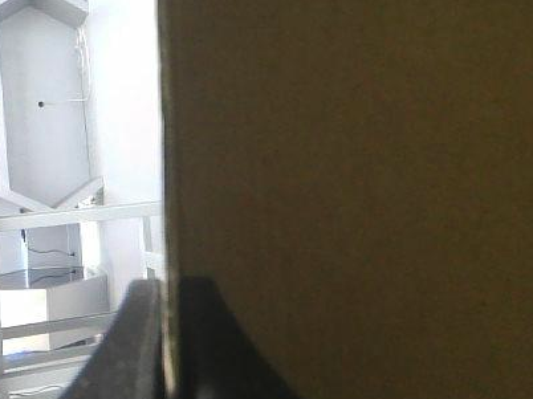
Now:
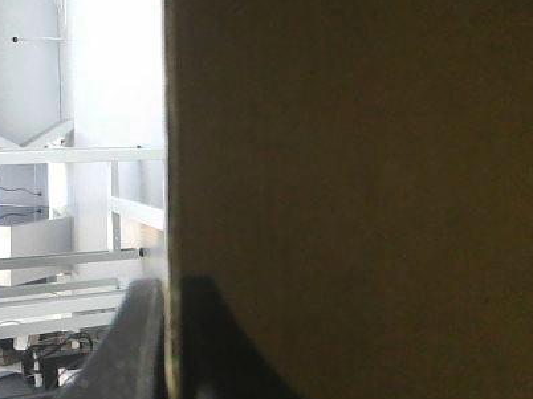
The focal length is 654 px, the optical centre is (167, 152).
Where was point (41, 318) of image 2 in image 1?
hidden
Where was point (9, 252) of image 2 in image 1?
[47, 315]
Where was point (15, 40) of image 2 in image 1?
[41, 105]
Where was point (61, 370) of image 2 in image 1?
out of view
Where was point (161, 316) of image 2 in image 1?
on the gripper
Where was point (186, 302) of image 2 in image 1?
on the gripper
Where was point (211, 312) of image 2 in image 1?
on the gripper
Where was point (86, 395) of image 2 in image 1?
on the gripper
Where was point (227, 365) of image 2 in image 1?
on the gripper
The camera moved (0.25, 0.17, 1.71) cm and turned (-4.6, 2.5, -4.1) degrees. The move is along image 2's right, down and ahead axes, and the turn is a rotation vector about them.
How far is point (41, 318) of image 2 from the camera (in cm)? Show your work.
In image 1: hidden, so can't triangulate
Estimated depth ≈ 259.7 cm
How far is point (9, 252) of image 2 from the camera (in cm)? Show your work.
In image 1: (47, 315)
Lens distortion: small
Corrected for the turn = (47, 315) rotated by (4.6, -2.5, 4.1) degrees = (10, 252)
Parallax in x = 10 - 9 = 1 px, too small to triangulate
Estimated depth ≈ 441.6 cm
